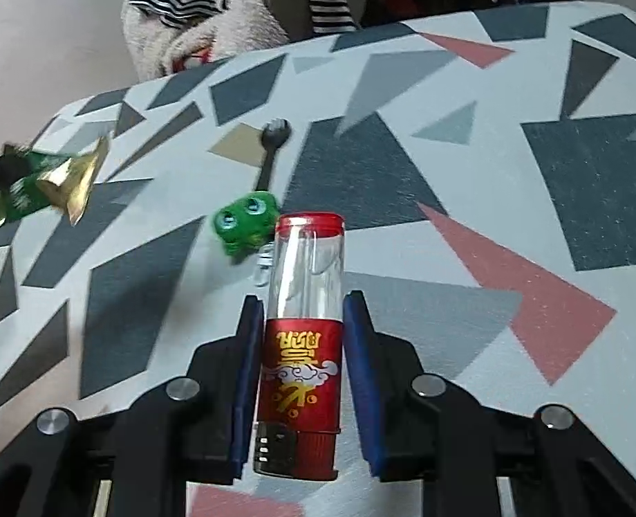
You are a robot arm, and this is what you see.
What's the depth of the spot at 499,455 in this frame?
Close to 0.074 m.
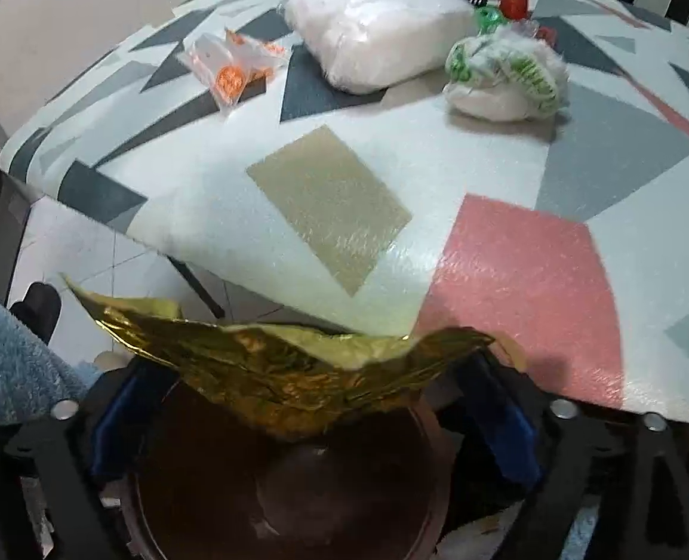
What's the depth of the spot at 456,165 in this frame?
Close to 0.156 m.
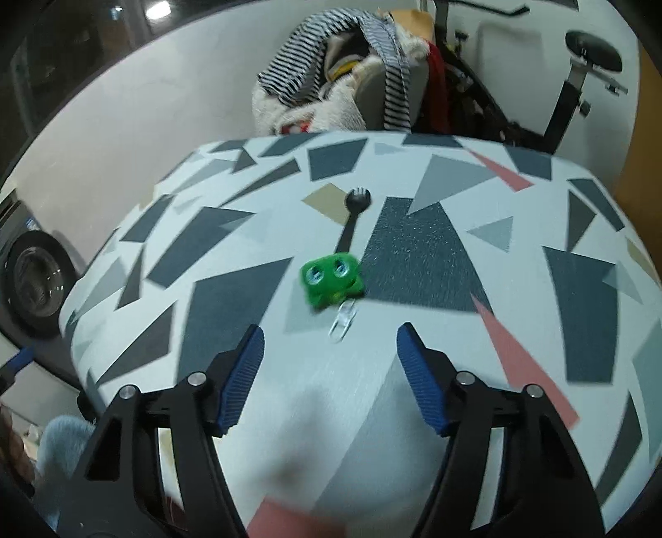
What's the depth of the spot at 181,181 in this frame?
Close to 0.459 m.
